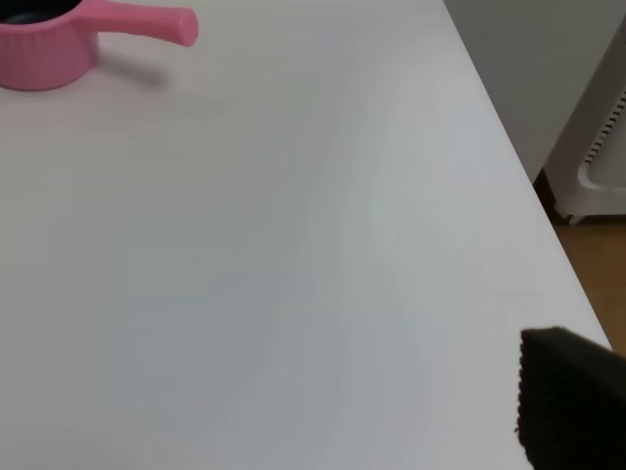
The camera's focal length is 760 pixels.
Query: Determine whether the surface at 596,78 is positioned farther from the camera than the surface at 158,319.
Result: yes
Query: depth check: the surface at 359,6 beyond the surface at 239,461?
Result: yes
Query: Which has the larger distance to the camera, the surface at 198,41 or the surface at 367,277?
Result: Of the surface at 198,41 and the surface at 367,277, the more distant from the viewpoint is the surface at 198,41.
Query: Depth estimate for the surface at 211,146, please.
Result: The distance from the camera to the surface at 211,146 is 51.9 cm.
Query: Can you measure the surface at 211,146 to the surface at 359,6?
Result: distance from the surface at 211,146 to the surface at 359,6 is roughly 19.8 cm
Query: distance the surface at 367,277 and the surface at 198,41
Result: The direct distance between the surface at 367,277 and the surface at 198,41 works out to 24.9 cm.
